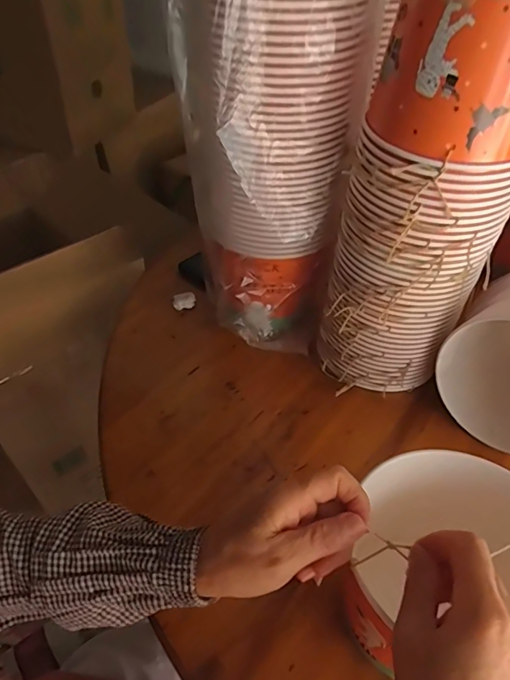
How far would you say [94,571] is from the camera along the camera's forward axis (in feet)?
0.948

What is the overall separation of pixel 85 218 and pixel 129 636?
128.8 cm

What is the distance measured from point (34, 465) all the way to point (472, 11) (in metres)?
0.980

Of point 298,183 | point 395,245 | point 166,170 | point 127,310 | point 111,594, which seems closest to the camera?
point 111,594

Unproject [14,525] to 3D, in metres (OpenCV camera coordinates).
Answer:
(-0.181, 0.141, 0.322)

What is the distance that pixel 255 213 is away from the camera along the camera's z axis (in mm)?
546

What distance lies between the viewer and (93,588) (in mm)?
285

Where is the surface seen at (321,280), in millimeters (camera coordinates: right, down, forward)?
(93, -77, 676)

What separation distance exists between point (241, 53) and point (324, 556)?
420 mm

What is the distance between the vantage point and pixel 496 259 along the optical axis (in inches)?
30.46

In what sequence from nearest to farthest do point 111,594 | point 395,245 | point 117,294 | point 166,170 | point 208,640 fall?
point 111,594, point 208,640, point 395,245, point 117,294, point 166,170

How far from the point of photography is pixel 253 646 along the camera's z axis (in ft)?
1.191

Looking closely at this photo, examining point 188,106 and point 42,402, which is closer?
point 188,106

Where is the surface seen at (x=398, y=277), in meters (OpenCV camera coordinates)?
(0.147, -0.059, 0.495)

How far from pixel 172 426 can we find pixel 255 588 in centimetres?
31.4

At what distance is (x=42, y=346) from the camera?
80.4cm

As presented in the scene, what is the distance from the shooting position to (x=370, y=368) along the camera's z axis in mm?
587

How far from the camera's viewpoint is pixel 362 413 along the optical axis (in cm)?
57.7

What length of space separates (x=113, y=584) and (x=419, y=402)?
446 millimetres

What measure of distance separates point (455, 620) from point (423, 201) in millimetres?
347

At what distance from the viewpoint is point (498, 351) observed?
0.543m

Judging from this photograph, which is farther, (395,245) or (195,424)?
(195,424)

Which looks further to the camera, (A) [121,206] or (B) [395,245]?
(A) [121,206]
